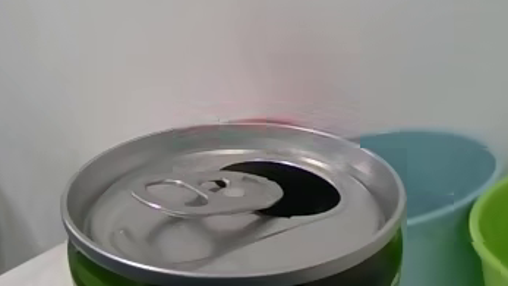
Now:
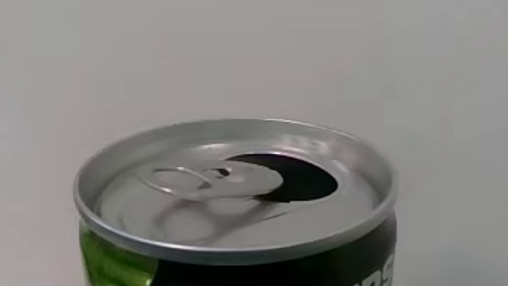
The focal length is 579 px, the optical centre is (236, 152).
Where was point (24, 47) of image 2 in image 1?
out of view
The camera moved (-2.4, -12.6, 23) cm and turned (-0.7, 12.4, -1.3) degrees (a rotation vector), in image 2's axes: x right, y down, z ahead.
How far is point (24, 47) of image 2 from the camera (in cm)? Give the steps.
In image 1: out of view, so can't triangulate
Estimated depth ~ 32.6 cm
